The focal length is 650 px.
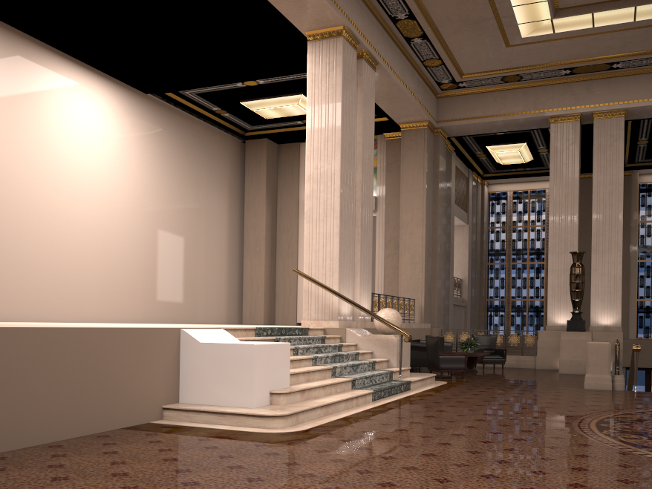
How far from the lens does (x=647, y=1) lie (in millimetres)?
13073

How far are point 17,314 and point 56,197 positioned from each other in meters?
2.48

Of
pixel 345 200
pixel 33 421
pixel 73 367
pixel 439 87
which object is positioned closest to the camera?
pixel 33 421

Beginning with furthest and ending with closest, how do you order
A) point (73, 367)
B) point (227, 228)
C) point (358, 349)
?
point (227, 228), point (358, 349), point (73, 367)

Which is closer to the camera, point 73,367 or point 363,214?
point 73,367

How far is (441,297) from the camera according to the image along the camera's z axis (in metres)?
17.9

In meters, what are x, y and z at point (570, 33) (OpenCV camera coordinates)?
(5.21, -4.47, 14.41)

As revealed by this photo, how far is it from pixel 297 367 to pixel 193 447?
132 inches

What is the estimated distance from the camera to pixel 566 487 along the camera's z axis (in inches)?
159

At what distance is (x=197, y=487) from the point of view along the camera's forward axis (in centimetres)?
395

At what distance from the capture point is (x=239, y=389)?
6.72 metres

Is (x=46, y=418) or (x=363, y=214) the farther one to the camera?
(x=363, y=214)

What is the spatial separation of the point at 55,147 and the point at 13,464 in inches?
390

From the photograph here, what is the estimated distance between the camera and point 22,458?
15.6ft

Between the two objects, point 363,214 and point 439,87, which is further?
point 439,87

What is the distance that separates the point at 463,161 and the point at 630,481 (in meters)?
17.9

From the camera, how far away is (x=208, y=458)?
4.81 meters

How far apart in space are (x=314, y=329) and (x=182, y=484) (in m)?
7.31

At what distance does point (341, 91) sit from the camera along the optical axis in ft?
39.7

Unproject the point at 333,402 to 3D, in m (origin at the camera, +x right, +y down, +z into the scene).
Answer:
(0.08, 1.80, 7.34)

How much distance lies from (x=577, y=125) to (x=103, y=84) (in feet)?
36.7

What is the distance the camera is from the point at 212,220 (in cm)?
1824

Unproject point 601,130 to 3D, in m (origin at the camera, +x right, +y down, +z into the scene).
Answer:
(6.77, -2.77, 16.33)
